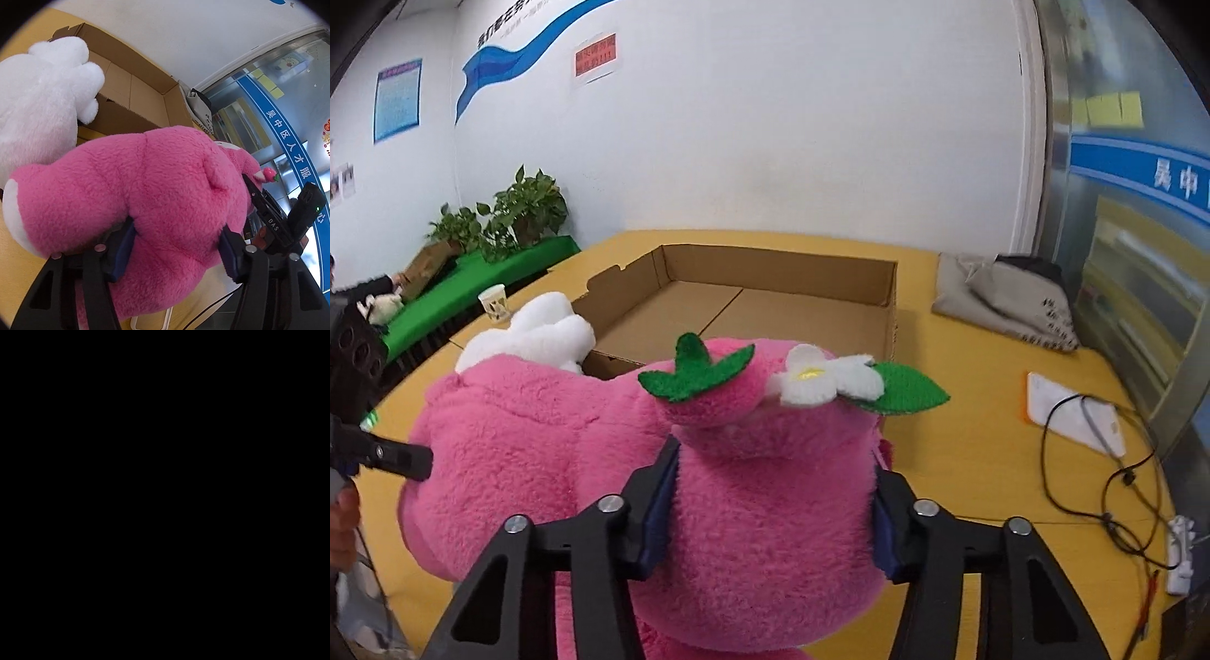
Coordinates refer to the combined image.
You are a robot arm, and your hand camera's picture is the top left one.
The spot at pixel x=177, y=113 and the large pink plush bear seen at x=129, y=193 sit about 39.0 centimeters from each other.
Comparing the spot at pixel x=279, y=168 and the large pink plush bear seen at x=129, y=193, the smaller distance from the camera belongs to the large pink plush bear seen at x=129, y=193.
Between the spot at pixel x=251, y=163 and the spot at pixel x=248, y=134, the greater distance from the camera belongs to the spot at pixel x=248, y=134.
Measured from the camera, the spot at pixel x=296, y=215 sits behind the spot at pixel x=144, y=275 by 8.9 centimeters.
The spot at pixel x=292, y=92 appears at a camera distance of 54.8 centimeters.
